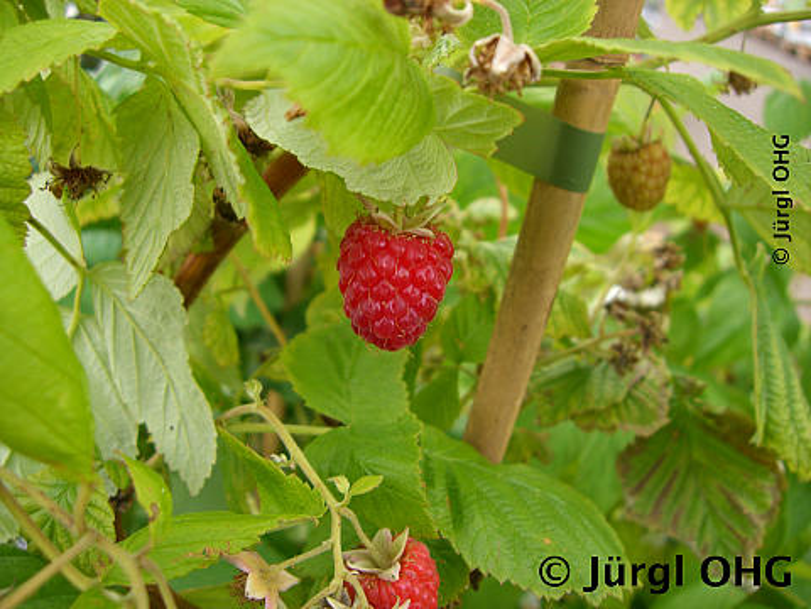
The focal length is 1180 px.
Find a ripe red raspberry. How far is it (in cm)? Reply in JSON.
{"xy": [392, 281], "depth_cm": 20.7}
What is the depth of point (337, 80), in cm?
16.3
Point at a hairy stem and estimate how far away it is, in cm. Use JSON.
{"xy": [271, 430], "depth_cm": 23.2}
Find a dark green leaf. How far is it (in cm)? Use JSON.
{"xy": [703, 484], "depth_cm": 30.6}
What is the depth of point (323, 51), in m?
0.161
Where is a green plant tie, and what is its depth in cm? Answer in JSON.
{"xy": [546, 146], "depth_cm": 23.2}
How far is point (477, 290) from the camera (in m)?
0.293
